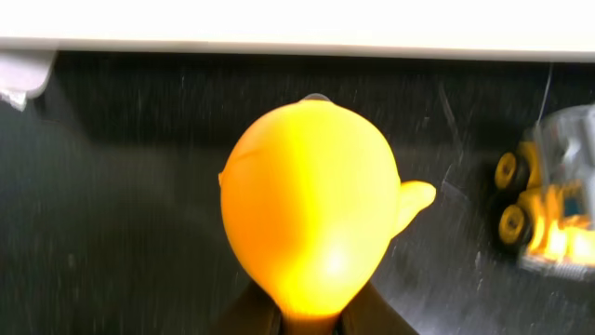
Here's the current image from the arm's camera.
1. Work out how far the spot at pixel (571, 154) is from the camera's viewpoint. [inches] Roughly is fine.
Around 8 in.
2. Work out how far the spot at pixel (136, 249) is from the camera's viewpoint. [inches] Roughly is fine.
Around 9 in.
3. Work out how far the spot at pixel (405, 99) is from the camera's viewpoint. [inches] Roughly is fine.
Around 11 in.
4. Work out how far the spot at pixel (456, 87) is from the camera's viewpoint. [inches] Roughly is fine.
Around 11 in.
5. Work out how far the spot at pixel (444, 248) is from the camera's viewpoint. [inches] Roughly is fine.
Around 9 in.
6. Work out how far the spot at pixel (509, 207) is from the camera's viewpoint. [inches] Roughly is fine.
Around 9 in.
